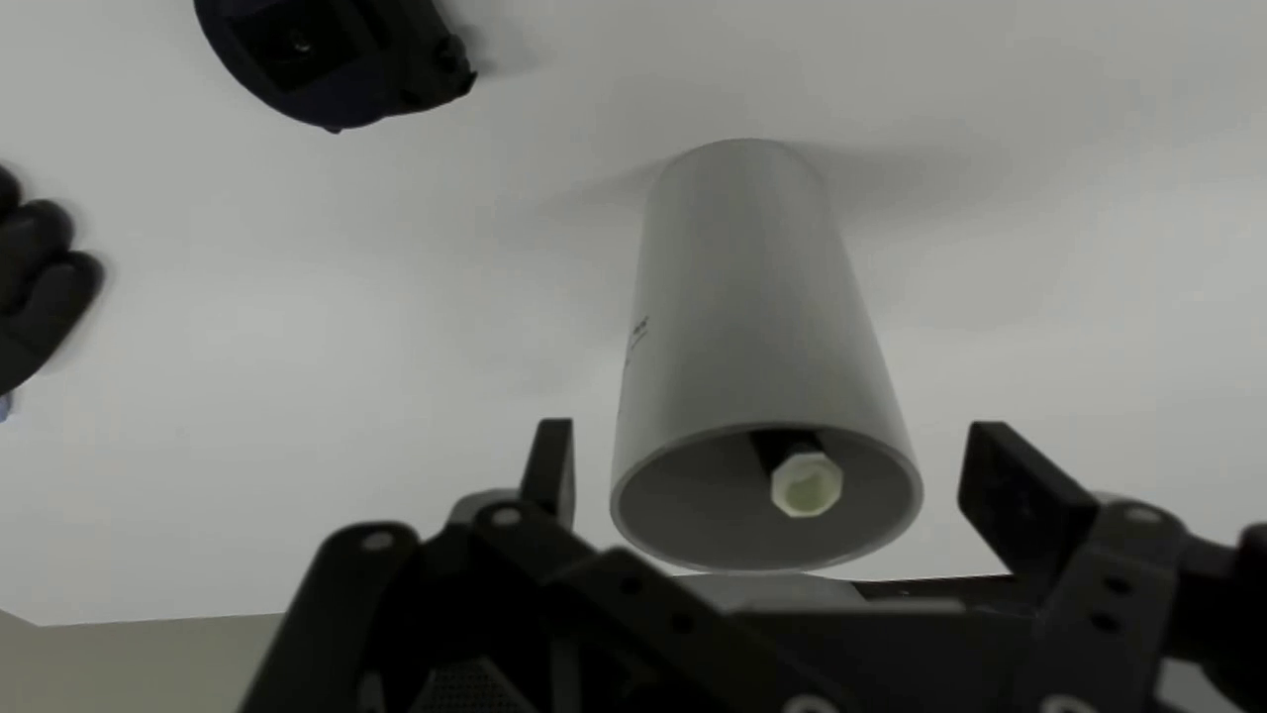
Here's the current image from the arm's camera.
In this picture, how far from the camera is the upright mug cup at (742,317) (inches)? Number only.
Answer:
7.8
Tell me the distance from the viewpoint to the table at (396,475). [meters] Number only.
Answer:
0.444
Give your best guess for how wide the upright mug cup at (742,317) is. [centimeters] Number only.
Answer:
7.7
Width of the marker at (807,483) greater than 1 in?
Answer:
nope
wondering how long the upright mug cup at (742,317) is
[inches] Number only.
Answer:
5.7
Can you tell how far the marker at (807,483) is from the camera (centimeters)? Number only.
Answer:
16.6
